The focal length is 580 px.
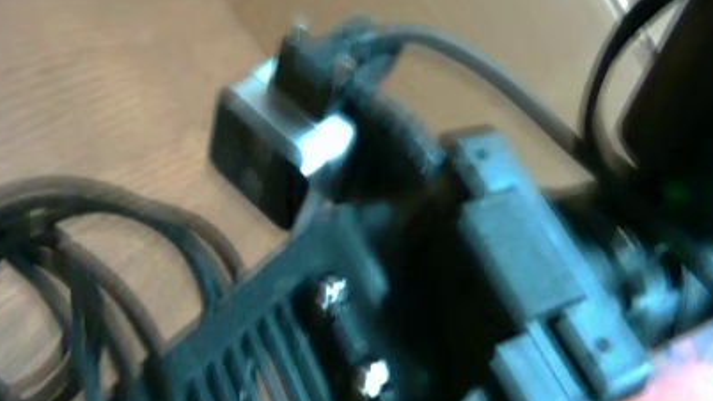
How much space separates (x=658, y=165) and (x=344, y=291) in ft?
0.318

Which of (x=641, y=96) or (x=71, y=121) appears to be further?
(x=71, y=121)

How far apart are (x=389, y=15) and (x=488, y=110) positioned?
193 millimetres

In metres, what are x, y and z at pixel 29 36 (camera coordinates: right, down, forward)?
(-0.298, -0.150, 0.510)

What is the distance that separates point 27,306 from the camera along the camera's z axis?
384mm

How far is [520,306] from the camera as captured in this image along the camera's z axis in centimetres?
11.5

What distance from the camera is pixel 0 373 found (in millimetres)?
347

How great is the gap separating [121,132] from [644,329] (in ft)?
1.663

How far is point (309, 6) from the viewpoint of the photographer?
2.784 feet

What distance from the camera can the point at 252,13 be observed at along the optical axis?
0.874m

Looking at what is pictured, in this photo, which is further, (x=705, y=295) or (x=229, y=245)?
(x=229, y=245)

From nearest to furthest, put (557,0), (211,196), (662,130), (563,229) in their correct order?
1. (563,229)
2. (662,130)
3. (211,196)
4. (557,0)

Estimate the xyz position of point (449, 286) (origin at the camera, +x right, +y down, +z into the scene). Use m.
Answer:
(0.020, 0.019, 0.128)

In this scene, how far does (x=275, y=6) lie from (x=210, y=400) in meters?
0.824

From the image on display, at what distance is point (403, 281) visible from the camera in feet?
0.424

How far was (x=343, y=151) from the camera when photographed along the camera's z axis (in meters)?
0.168

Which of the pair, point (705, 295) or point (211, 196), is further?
point (211, 196)

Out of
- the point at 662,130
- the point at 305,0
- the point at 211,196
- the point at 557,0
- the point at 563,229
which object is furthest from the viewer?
the point at 305,0

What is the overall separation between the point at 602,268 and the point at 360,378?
0.075 metres

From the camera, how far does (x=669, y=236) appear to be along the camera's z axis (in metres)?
0.164

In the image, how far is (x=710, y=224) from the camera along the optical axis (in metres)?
0.163

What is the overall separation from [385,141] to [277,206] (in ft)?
0.137

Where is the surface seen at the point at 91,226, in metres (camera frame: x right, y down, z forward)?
(-0.221, 0.021, 0.464)
